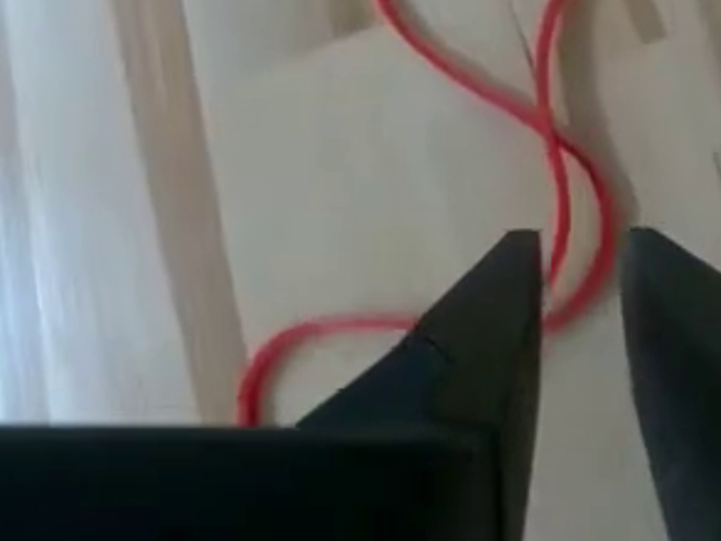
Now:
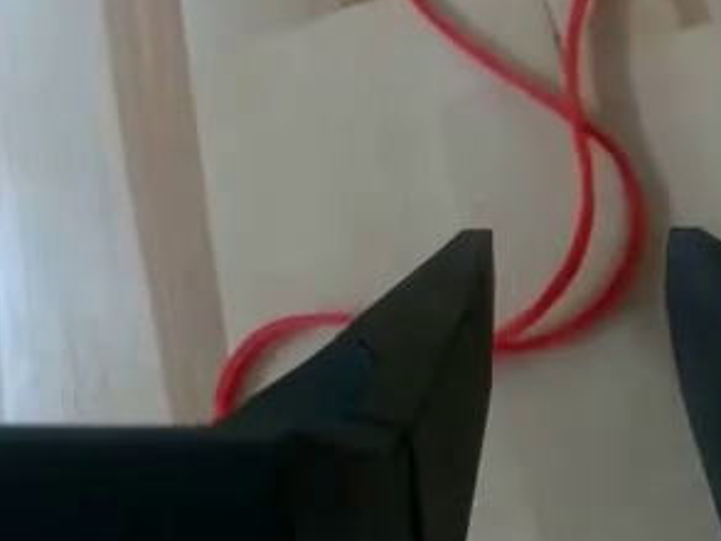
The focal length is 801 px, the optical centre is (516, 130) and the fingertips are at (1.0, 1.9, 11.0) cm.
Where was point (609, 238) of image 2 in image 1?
[585, 239]
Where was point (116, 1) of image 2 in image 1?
[131, 40]
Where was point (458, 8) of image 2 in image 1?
[438, 33]
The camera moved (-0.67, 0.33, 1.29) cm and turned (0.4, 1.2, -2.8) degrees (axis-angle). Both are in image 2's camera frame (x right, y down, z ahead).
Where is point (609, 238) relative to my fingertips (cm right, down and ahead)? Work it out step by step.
In image 1: (585, 239)
Lens distortion: small
With the camera's turn undone = (585, 239) rotated by (-0.4, -1.2, 2.8) degrees = (563, 247)
Parallax in x = 563 - 609 = -46 px
Pixels from centre = 563 - 516 = 47 px
Depth = (focal length * move right - pixels from centre * move ahead) / parallax = (801 * (-0.67) - 47 * 1.29) / (-46) = (-536.67 - 60.63) / (-46) = -597.3 / (-46) = 13.0 cm
Right of the camera = (x - centre x) * depth / focal length = (609 - 516) * 13.0 / 801 = 1.5 cm
Down from the camera = (y - centre y) * depth / focal length = (238 - 130) * 13.0 / 801 = 1.8 cm
From the fingertips = (right, down, depth) - fingertips = (1.5, 1.8, 13.0) - (1.0, 1.9, 11.0) = (0.5, -0.1, 2.0) cm
Is that point where the fingertips would close? no
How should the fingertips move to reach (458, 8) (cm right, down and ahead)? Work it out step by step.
In image 1: (438, 33)
Lens distortion: small
With the camera's turn undone = (438, 33) rotated by (-0.4, -1.2, 2.8) degrees = (426, 34)
Parallax in x = 426 - 458 = -32 px
Pixels from centre = 426 - 516 = -90 px
Depth = (focal length * move right - pixels from centre * move ahead) / parallax = (801 * (-0.67) - (-90) * 1.29) / (-32) = (-536.67 - (-116.1)) / (-32) = -420.57 / (-32) = 13.1 cm
Right of the camera = (x - centre x) * depth / focal length = (458 - 516) * 13.1 / 801 = -0.9 cm
Down from the camera = (y - centre y) * depth / focal length = (8 - 130) * 13.1 / 801 = -2.0 cm
From the fingertips = (right, down, depth) - fingertips = (-0.9, -2.0, 13.1) - (1.0, 1.9, 11.0) = (-1.9, -3.9, 2.1) cm
Is that point where the fingertips would close? no
